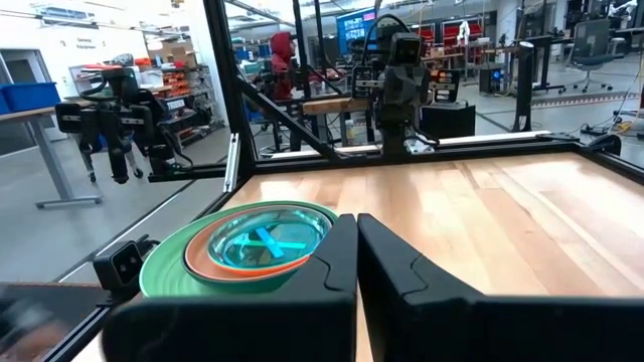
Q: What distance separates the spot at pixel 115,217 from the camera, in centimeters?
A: 287.3 cm
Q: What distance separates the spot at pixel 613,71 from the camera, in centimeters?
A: 469.8 cm
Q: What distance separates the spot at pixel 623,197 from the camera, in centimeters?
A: 47.2 cm
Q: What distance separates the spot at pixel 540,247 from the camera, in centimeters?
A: 38.6 cm
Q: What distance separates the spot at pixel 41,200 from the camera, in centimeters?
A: 340.6 cm
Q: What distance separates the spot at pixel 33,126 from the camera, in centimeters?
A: 313.6 cm
